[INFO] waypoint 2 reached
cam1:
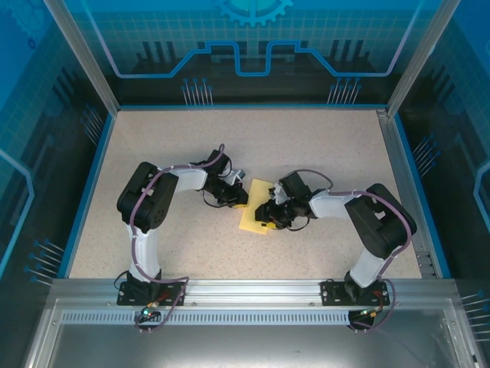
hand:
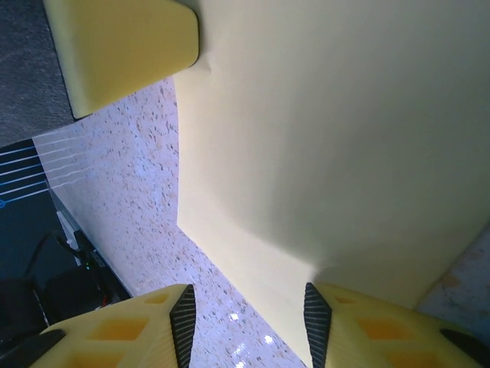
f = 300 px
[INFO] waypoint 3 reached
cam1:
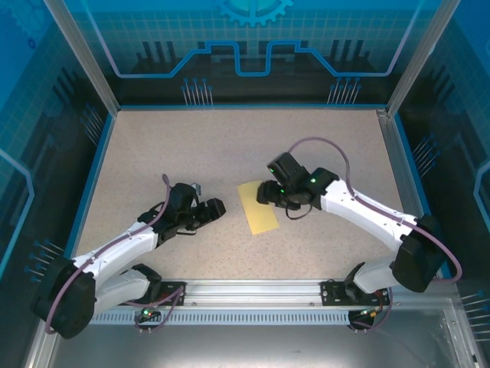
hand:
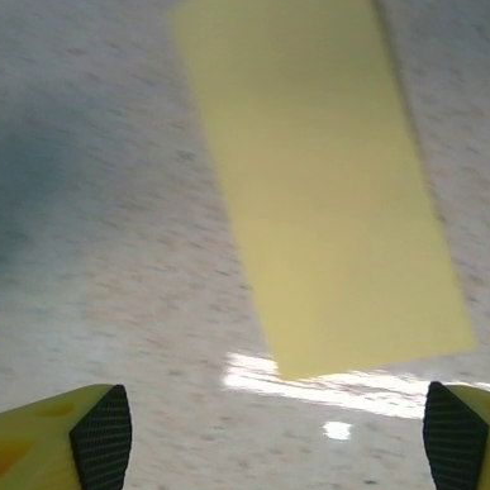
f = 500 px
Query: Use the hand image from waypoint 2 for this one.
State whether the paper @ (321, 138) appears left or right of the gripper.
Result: Right.
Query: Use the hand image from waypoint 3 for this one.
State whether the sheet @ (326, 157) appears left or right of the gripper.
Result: Right.
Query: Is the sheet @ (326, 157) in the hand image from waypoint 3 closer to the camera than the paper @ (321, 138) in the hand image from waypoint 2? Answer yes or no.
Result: No.
